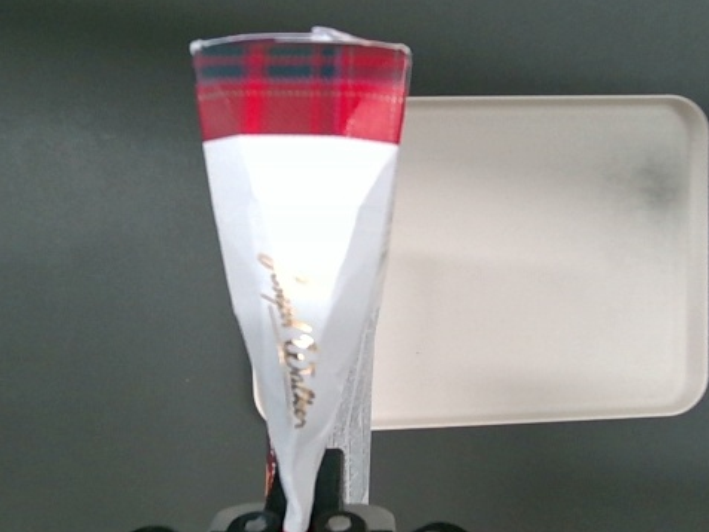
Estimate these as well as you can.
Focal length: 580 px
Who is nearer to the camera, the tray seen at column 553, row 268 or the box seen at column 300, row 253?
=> Pretty sure it's the box.
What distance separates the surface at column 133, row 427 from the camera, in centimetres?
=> 46.3 centimetres, roughly.
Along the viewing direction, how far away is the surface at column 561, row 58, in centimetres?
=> Around 48.1 centimetres.
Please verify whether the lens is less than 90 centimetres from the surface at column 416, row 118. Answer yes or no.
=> Yes
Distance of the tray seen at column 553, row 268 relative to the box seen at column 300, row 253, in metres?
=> The distance is about 0.404 metres.
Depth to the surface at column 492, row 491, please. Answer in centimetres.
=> The surface at column 492, row 491 sits about 48.2 centimetres away.
